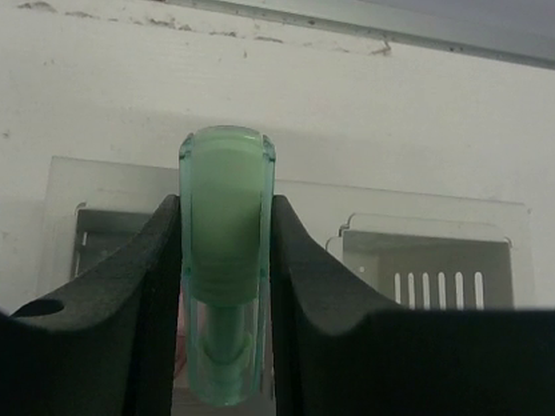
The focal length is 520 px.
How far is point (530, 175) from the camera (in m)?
0.383
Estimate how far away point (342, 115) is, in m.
0.351
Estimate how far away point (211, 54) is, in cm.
33.6
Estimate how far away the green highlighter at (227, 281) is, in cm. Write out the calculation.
Actual size ≈ 8.2 cm
Edge pixels: (227, 127), (227, 406)
Size in pixels = 406 − 127 = 279 px
Distance = focal length × actual size ÷ size in pixels = 520 × 8.2 ÷ 279 = 15.3 cm
